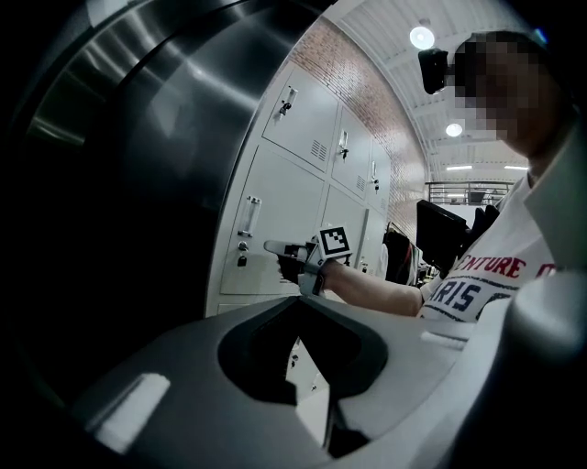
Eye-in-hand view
(1) camera to the spot at (x=326, y=199) longer than camera to the spot at (x=405, y=146)?
Solution: No
(2) Which is farther from the spot the photo was taken from, the spot at (x=346, y=216) or the spot at (x=398, y=156)?
Solution: The spot at (x=398, y=156) is more distant.
(3) What's the range from the camera to the spot at (x=406, y=186)?
Solution: 2.35m from the camera.
(4) At what distance from the camera does the spot at (x=211, y=197) appear?
Solution: Close to 0.15m.
(5) Please estimate how far the spot at (x=404, y=182) lies from the spot at (x=405, y=146).
Solution: That's roughly 1.09m.
(6) camera to the spot at (x=404, y=182) distance pls
Solution: About 2.23m.
